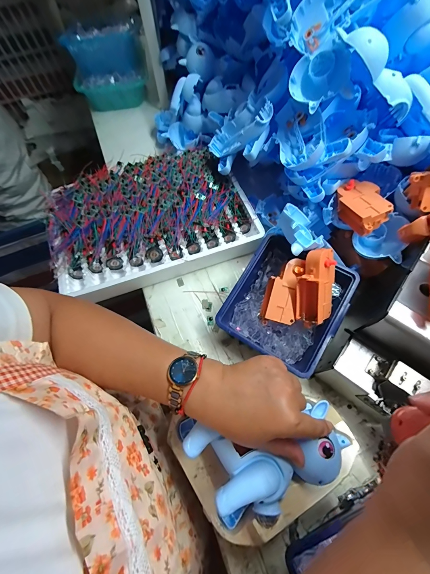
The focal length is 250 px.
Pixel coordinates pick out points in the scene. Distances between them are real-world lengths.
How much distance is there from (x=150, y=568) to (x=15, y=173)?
1108 mm

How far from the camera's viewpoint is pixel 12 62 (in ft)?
2.98

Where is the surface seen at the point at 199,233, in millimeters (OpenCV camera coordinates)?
(-27, -92, 433)

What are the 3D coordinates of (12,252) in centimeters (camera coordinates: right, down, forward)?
(-73.6, -12.7, 90.9)

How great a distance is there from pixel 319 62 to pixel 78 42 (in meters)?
0.54

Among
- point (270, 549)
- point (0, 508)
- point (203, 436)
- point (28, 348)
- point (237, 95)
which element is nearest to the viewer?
point (0, 508)

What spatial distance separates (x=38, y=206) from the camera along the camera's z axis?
1.00 metres

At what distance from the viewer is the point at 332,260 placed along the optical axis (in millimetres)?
324

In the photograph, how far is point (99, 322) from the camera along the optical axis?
267 millimetres

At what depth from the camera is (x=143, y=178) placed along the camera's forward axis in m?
0.46

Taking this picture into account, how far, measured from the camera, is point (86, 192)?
0.45 m

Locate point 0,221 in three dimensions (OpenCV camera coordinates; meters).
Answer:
(-0.851, -0.258, 0.993)

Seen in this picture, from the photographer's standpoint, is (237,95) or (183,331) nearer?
(183,331)

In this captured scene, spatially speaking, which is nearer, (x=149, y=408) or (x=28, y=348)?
(x=28, y=348)

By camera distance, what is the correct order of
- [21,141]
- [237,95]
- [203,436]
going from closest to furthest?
1. [203,436]
2. [237,95]
3. [21,141]

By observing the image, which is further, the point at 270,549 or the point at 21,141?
the point at 21,141

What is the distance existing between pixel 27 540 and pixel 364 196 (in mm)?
459

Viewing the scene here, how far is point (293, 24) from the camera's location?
321mm

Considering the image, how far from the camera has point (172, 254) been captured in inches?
16.74

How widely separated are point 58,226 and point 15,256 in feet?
2.22

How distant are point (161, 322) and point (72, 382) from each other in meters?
0.19

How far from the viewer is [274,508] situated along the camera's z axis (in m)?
0.25

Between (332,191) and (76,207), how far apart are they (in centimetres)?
42.3
